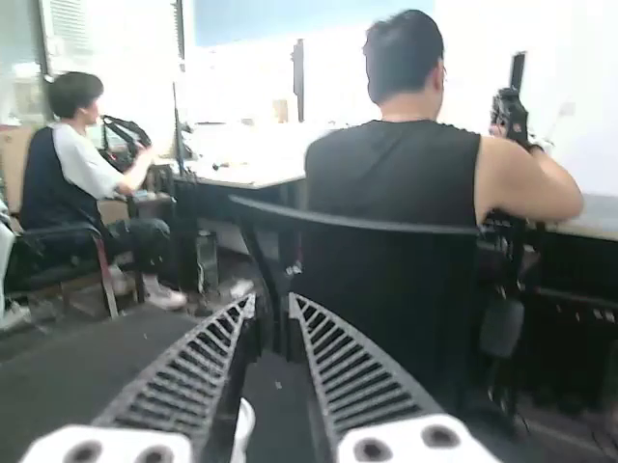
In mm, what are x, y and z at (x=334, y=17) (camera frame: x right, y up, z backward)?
(163, 1102, -2312)

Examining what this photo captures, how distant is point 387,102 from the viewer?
32.86 inches

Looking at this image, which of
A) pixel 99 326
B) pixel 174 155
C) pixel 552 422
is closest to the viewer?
pixel 99 326

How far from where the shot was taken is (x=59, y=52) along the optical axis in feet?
8.837

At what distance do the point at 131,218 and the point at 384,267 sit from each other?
5.301 feet

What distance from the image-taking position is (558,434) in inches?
49.96

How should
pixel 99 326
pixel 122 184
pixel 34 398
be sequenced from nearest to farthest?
pixel 34 398 → pixel 99 326 → pixel 122 184

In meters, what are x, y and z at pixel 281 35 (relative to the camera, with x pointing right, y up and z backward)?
(-0.127, 1.104, -2.524)

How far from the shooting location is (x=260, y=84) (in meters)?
2.677

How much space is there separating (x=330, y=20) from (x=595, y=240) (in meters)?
1.701

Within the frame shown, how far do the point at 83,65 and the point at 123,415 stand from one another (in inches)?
126.29

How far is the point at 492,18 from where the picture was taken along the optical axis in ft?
5.979

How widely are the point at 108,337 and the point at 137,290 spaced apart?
1.554 meters

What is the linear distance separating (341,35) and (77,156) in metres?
1.440

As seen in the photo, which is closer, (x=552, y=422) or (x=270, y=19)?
(x=552, y=422)

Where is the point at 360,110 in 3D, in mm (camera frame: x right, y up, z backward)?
(306, 627, -2348)

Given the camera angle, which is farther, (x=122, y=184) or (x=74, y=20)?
(x=74, y=20)

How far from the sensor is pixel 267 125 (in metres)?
2.646

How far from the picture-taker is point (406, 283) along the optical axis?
70.4 centimetres

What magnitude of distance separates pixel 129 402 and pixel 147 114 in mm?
3237

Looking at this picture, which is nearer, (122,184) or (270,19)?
(122,184)

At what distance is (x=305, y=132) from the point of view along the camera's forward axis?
2.543 m

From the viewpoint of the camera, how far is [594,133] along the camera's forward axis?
1.689m
